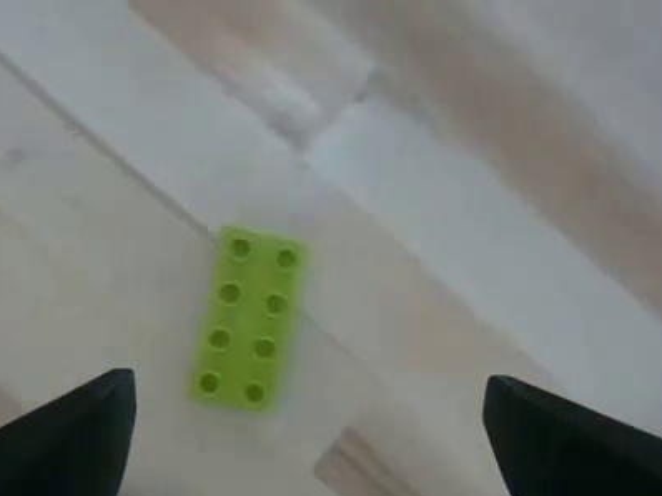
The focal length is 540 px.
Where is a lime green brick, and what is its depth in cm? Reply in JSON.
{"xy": [251, 317], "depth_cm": 19.8}
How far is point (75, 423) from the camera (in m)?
0.08
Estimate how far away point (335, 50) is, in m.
0.20
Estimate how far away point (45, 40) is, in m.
0.20
